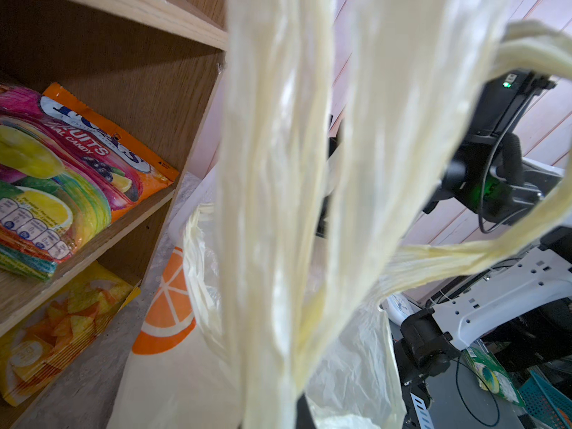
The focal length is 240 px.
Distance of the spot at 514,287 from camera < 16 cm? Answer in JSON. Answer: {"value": false}
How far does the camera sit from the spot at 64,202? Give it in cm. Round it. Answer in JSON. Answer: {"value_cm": 15}
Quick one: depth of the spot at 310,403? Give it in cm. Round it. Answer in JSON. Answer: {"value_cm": 14}
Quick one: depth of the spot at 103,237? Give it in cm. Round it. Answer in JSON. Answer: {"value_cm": 18}
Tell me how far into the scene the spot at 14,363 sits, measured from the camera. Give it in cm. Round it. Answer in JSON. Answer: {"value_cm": 19}
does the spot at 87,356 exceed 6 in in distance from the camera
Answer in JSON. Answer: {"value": true}
